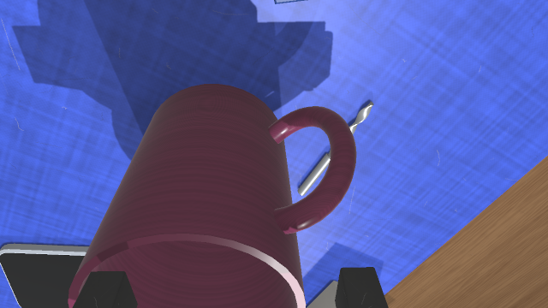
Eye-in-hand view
What's the z-distance of the surface at [409, 288] from the camera? Measure in mm. Roughly is fine. Tell me briefly.
=> It's roughly 1820 mm from the lens.
What's the z-distance of the mug @ [217, 198] from the camera? Measure in mm. Roughly is fine. Tell me briefly.
=> It's roughly 123 mm from the lens.
What's the z-distance of the surface at [180, 94] from the camera? Measure in mm. Roughly is fine. Tell me briefly.
=> It's roughly 197 mm from the lens.
